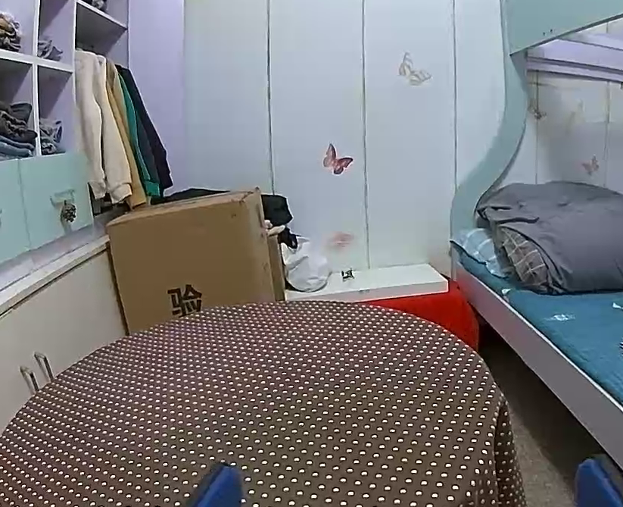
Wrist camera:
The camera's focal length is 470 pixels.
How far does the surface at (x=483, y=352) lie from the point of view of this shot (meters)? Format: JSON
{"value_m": 1.944}
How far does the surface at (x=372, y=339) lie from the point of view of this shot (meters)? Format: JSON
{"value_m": 0.563}
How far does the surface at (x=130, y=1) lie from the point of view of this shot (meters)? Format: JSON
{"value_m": 1.724}
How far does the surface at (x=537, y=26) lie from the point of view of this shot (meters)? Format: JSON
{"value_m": 1.526}
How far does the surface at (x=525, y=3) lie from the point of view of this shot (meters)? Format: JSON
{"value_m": 1.580}
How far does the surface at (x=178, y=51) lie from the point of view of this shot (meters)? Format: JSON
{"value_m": 1.803}
